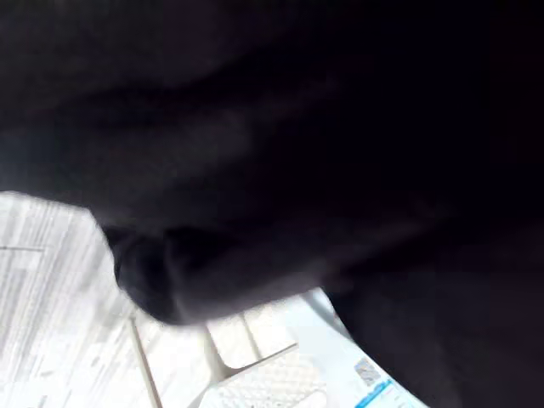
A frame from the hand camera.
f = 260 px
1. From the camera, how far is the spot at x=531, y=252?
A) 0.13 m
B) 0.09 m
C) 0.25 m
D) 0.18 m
B
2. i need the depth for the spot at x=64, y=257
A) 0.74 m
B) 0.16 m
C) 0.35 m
A
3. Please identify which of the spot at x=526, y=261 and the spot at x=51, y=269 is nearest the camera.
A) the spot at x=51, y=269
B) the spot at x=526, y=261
B
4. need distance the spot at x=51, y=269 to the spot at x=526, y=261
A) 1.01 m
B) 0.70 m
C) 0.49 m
A
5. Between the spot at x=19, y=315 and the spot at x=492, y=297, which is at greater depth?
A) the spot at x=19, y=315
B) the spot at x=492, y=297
A
